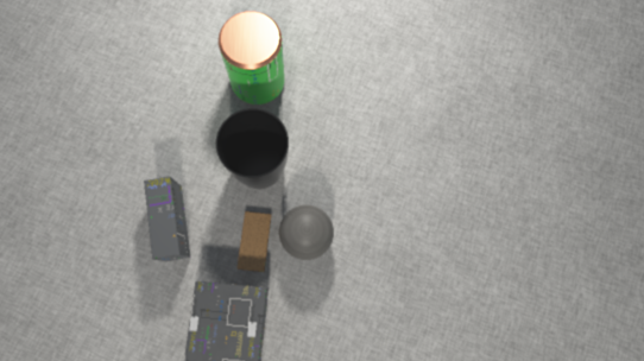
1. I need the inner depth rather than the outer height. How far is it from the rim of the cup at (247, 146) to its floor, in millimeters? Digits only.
99
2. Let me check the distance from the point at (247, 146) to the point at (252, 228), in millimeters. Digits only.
110
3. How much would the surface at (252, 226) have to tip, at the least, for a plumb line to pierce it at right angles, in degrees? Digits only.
0
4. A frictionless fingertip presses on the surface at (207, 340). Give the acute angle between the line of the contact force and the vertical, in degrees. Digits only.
0
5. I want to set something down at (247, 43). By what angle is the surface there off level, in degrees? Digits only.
0
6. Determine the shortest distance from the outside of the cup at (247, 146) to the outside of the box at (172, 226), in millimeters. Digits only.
67
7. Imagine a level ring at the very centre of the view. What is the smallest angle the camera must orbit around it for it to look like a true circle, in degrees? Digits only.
14
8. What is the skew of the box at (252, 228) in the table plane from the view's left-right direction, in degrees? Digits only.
84
